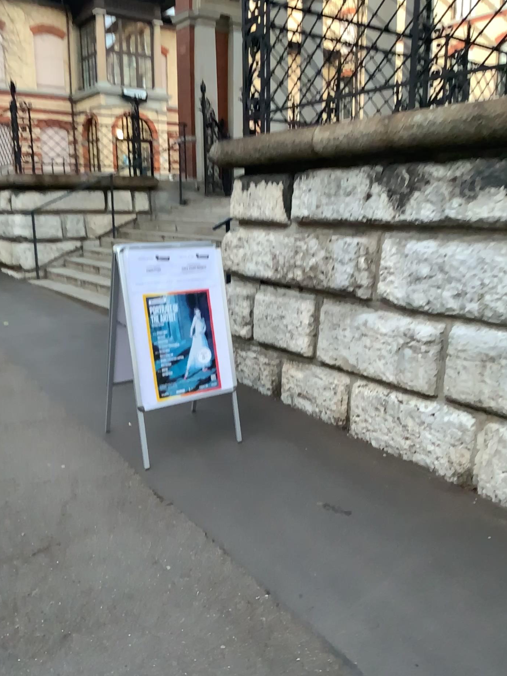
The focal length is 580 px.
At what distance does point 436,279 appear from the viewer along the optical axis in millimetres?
3053

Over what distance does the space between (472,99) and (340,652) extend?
2.47 m

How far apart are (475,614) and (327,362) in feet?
6.12

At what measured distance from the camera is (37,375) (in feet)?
14.5

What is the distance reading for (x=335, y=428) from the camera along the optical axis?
3.72 m

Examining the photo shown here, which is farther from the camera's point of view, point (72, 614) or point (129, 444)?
point (129, 444)

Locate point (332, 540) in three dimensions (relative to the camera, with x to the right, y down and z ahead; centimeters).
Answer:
(34, 87, 253)

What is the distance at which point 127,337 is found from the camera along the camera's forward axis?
10.3 feet

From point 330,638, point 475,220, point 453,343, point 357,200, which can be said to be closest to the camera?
point 330,638

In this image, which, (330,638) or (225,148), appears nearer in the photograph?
(330,638)

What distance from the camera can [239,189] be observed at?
4480mm

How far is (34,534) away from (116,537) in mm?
361

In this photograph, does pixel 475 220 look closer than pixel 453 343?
Yes

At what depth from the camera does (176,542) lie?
2485 mm

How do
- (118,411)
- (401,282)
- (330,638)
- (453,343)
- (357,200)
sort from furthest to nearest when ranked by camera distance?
(118,411)
(357,200)
(401,282)
(453,343)
(330,638)

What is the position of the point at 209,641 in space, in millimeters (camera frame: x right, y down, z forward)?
(-145, 998, 1932)

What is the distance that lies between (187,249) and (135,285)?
0.38 meters

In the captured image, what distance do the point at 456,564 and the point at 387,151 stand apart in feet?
6.94

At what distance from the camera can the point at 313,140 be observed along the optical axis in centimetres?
354

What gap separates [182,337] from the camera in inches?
128

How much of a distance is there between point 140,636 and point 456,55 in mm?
2930

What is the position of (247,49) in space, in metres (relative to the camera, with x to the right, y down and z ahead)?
(-0.04, -2.06, 4.14)

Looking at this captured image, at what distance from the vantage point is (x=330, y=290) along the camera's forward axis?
12.1 feet
